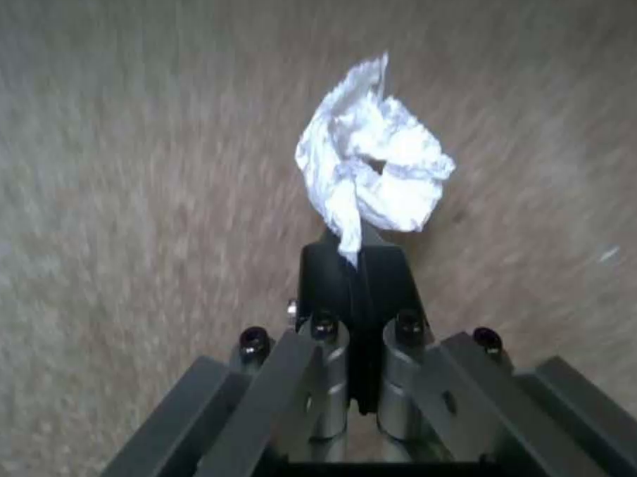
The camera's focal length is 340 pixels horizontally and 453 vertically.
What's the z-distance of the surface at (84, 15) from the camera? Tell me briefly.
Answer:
Close to 19.0 centimeters.
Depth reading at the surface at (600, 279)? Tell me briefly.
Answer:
Close to 17.3 centimeters.
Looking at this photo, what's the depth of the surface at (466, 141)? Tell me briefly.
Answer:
Looks like 18.8 centimeters.
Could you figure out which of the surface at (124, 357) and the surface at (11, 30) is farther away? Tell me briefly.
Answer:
My answer is the surface at (11, 30).
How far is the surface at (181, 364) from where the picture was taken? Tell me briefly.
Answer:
The surface at (181, 364) sits about 14.7 centimeters away.
